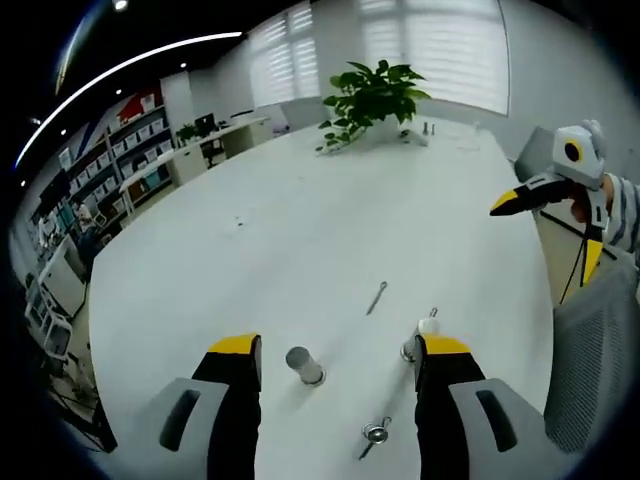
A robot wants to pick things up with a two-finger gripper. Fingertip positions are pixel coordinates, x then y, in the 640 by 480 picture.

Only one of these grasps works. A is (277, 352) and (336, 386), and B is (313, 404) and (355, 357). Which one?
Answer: A

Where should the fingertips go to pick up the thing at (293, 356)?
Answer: [[287, 381], [324, 354]]

